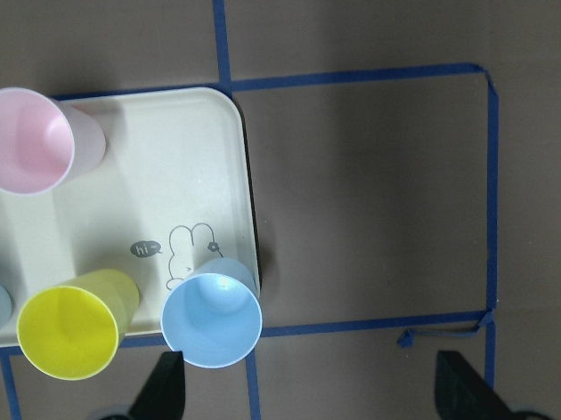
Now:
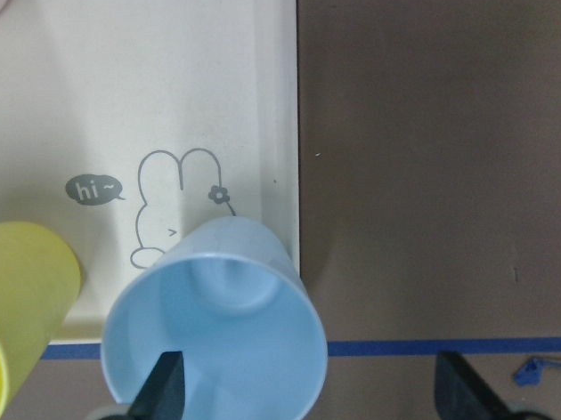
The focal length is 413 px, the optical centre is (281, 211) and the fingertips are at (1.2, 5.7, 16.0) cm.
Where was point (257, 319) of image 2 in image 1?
[238, 313]
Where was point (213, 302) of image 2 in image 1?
[213, 306]
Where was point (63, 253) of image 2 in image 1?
[131, 284]
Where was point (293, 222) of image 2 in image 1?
[254, 258]
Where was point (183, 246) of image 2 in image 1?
[194, 275]
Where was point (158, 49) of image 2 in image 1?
[177, 175]
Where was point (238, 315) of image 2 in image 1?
[227, 313]
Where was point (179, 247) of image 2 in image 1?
[192, 276]
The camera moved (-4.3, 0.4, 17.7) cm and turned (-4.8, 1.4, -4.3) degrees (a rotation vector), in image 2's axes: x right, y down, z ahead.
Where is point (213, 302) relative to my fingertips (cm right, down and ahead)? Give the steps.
Same point in image 1: (213, 306)
Lens distortion: small
Without the rotation = (213, 306) rotated by (4.8, -1.4, 4.3) degrees = (198, 265)
Shift in y = 265 - 302 = -37 px
Pixels from centre = 265 - 211 = 54 px
Depth = (focal length * move down - pixels from centre * move ahead) / shift = (413 * 0.4 - 54 * 17.7) / (-37) = (165.2 - 955.8) / (-37) = -790.6 / (-37) = 21.4 cm
Right of the camera = (x - centre x) * depth / focal length = (213 - 281) * 21.4 / 413 = -3.5 cm
Down from the camera = (y - centre y) * depth / focal length = (302 - 211) * 21.4 / 413 = 4.7 cm
Offset = (right, down, depth) - fingertips = (-3.5, 4.7, 21.4) - (1.2, 5.7, 16.0) = (-4.7, -1.0, 5.4) cm
Between the fingers? no
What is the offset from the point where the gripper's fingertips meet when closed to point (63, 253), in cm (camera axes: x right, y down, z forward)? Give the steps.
Same point in image 1: (131, 284)
Lens distortion: small
Without the rotation = (131, 284) rotated by (4.8, -1.4, 4.3) degrees = (117, 238)
Shift in x = 117 - 63 = 54 px
Pixels from centre = 117 - 281 = -164 px
Depth = (focal length * move right - pixels from centre * move ahead) / shift = (413 * (-4.3) - (-164) * 17.7) / 54 = (-1775.9 - (-2902.8)) / 54 = 1126.9 / 54 = 20.9 cm
Right of the camera = (x - centre x) * depth / focal length = (63 - 281) * 20.9 / 413 = -11.0 cm
Down from the camera = (y - centre y) * depth / focal length = (253 - 211) * 20.9 / 413 = 2.1 cm
Offset = (right, down, depth) - fingertips = (-11.0, 2.1, 20.9) - (1.2, 5.7, 16.0) = (-12.2, -3.6, 4.9) cm
Between the fingers? no
